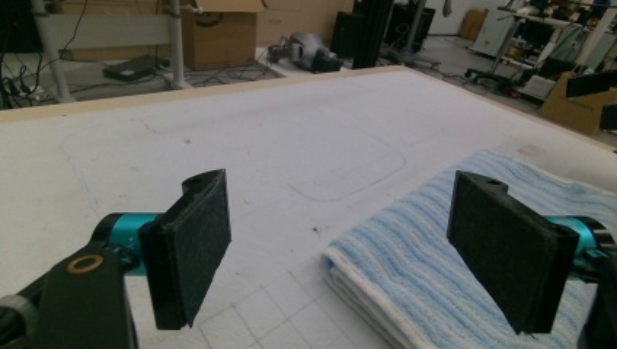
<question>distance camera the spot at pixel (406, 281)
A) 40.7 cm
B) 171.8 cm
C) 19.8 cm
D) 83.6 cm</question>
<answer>C</answer>
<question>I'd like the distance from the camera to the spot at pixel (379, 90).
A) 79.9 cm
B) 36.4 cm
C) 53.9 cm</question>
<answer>C</answer>
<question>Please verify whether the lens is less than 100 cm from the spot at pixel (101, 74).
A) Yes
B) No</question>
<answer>B</answer>
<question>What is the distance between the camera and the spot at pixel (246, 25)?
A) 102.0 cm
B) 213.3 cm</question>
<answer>B</answer>
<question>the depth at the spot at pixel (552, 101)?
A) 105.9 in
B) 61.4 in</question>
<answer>A</answer>
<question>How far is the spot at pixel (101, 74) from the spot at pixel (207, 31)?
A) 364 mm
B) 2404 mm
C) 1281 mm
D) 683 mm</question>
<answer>D</answer>
